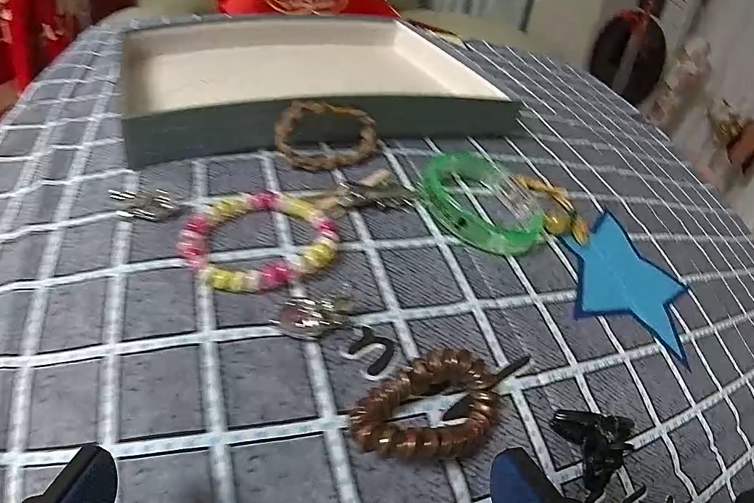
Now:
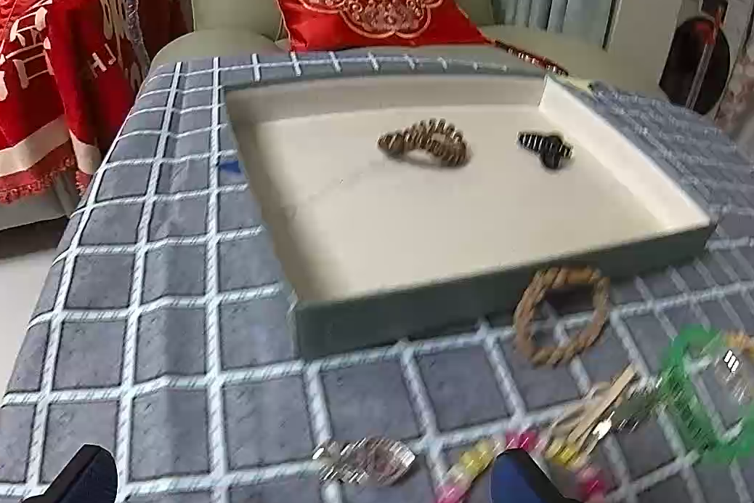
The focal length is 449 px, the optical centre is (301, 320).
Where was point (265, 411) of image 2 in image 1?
[100, 191]
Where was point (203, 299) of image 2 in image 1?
[79, 145]
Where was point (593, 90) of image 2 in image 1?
[465, 43]
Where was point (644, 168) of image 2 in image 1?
[465, 76]
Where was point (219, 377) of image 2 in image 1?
[76, 178]
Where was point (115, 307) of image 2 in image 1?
[23, 153]
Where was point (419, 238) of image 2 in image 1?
hidden
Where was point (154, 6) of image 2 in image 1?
out of view
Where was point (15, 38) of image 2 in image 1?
out of view
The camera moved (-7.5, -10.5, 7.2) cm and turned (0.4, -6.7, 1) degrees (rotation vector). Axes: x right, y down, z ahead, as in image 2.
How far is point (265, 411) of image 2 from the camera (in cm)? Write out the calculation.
Same point in image 1: (100, 191)
Lens distortion: too large to triangulate
Depth: about 16.8 cm
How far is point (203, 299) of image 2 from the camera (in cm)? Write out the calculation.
Same point in image 1: (79, 145)
Lens distortion: too large to triangulate
Depth: about 20.4 cm
